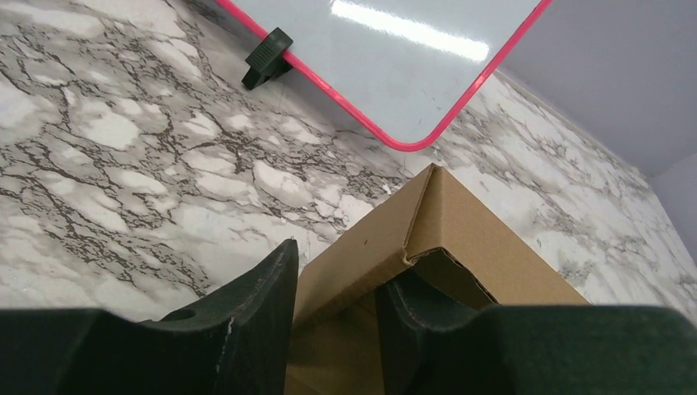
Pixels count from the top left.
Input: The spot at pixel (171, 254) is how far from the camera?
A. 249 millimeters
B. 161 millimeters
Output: B. 161 millimeters
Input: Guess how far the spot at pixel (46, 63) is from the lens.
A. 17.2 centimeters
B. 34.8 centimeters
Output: A. 17.2 centimeters
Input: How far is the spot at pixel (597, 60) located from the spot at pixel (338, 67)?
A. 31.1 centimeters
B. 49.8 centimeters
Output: B. 49.8 centimeters
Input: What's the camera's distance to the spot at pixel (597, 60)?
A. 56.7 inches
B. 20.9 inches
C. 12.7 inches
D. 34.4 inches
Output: B. 20.9 inches
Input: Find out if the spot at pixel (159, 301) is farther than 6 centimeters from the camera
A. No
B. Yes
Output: B. Yes
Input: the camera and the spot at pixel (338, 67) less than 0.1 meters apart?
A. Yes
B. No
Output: B. No
